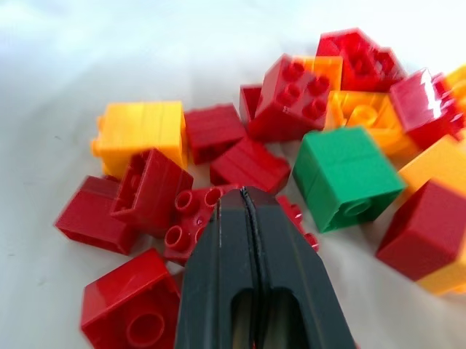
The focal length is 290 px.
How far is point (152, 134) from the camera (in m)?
0.128
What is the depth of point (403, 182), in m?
0.116
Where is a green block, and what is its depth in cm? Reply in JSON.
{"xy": [348, 183], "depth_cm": 11.6}
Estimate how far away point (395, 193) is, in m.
0.117
